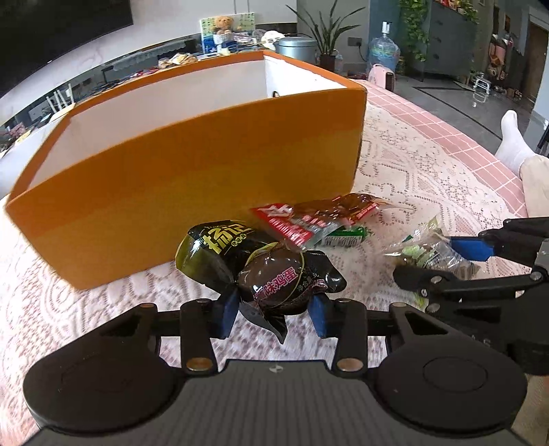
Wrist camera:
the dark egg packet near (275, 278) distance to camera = 13.1 centimetres
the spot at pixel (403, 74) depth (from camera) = 206.6 centimetres
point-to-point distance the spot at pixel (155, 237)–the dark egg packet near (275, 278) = 10.7 centimetres
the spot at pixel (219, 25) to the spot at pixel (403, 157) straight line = 168.4 centimetres
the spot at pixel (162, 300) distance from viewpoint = 18.5 centimetres
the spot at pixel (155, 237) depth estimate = 18.3 centimetres
